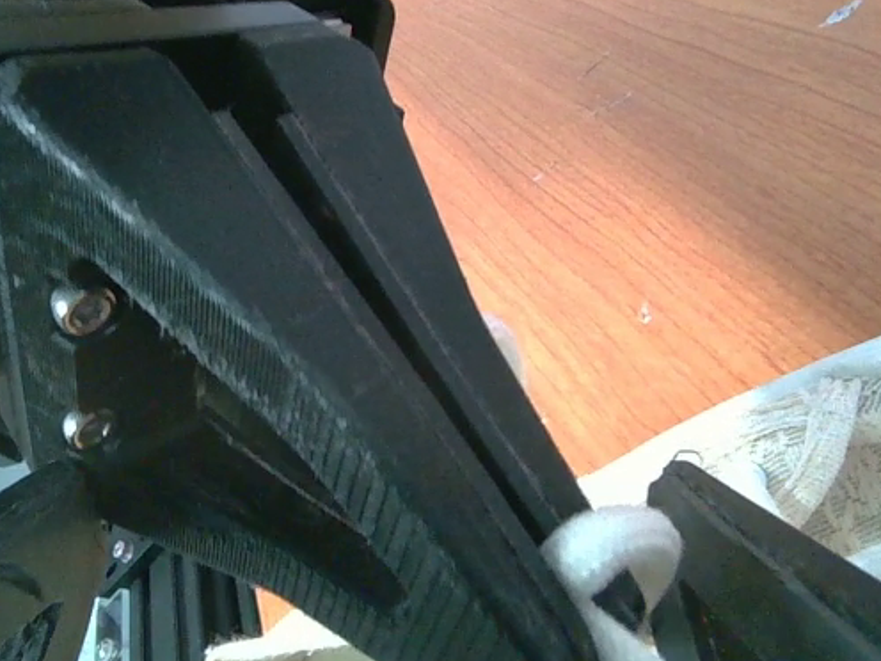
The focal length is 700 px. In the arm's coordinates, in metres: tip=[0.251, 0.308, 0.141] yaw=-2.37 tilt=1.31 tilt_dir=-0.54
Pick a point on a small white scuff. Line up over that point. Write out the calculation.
Small white scuff: pixel (851, 6)
Spot straight below the gripper: (369, 499)
Gap right in the picture: about 0.102 m
Gap up in the picture: about 0.182 m
Picture right, in the arm's axes = (cos(yaw), sin(yaw)) = (cos(-2.37), sin(-2.37)) = (-0.717, -0.697)
Picture up, in the arm's axes = (-sin(yaw), cos(yaw)) = (0.697, -0.717)
Move = gap right * picture right + gap up * picture up = 0.102 * (-0.717, -0.697) + 0.182 * (0.697, -0.717) = (0.054, -0.202) m
Target = tip + move = (0.251, 0.308) + (0.054, -0.202) = (0.305, 0.106) m
Length of the move = sqrt(0.054^2 + (-0.202)^2) = 0.209 m
Already lined up (within 0.02 m)? 0.209 >= 0.02, so no
